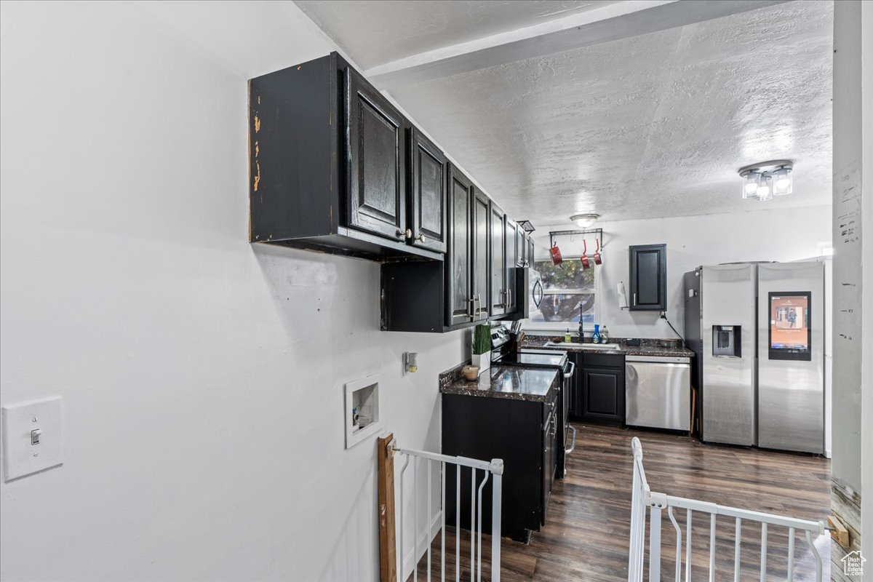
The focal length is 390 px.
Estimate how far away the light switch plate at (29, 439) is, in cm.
68.9
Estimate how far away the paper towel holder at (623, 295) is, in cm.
490.4
